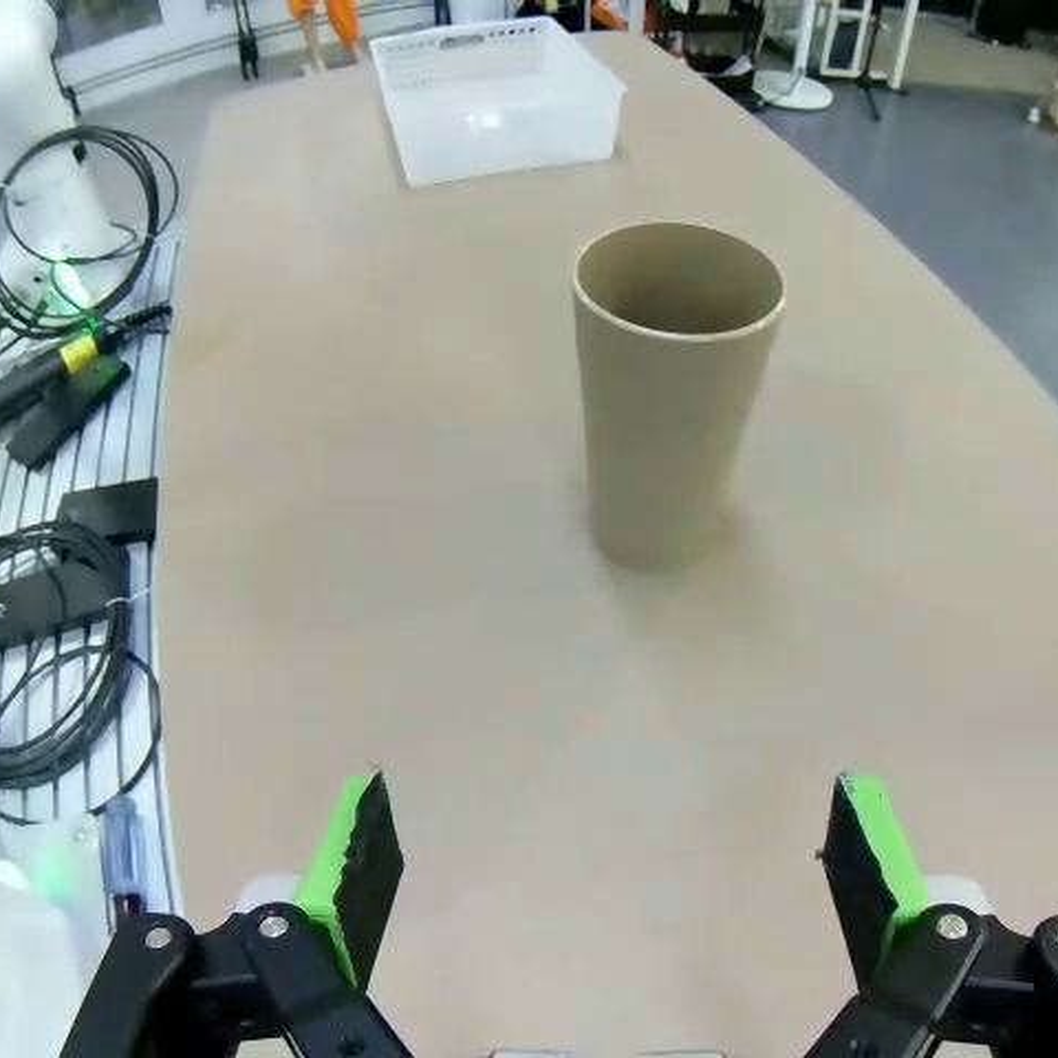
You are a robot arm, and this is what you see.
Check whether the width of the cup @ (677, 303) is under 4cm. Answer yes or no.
no

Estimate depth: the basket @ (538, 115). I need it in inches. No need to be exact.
24in

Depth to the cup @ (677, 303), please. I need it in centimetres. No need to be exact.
35cm

